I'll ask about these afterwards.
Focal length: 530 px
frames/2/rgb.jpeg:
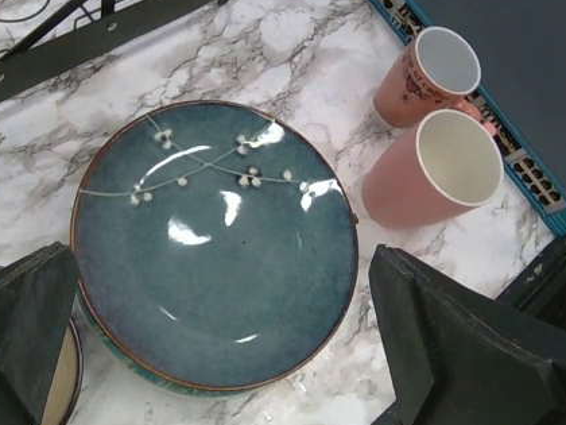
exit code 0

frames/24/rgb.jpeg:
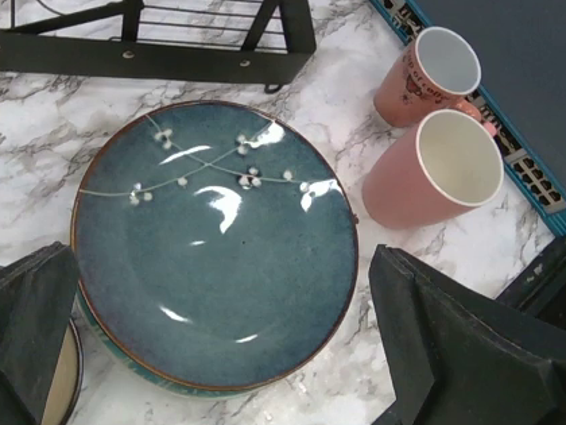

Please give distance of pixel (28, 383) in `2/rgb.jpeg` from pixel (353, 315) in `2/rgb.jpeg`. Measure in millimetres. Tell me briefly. About 366 mm apart.
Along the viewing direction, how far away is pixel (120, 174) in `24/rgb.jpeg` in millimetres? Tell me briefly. About 370 mm.
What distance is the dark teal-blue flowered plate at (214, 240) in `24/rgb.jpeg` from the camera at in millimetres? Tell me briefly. Maybe 394 mm.
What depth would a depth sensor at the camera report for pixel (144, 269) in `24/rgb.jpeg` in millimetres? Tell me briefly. Close to 365 mm.
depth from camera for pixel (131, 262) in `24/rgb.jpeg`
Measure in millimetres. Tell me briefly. 361 mm or so.
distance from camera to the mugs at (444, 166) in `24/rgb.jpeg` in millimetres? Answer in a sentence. It's roughly 478 mm from the lens.
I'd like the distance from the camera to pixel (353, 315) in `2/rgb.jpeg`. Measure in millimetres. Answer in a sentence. The camera is 461 mm from pixel (353, 315) in `2/rgb.jpeg`.
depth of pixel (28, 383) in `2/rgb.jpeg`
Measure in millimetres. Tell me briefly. 118 mm, roughly.
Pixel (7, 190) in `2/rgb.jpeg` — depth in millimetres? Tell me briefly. 383 mm, roughly.
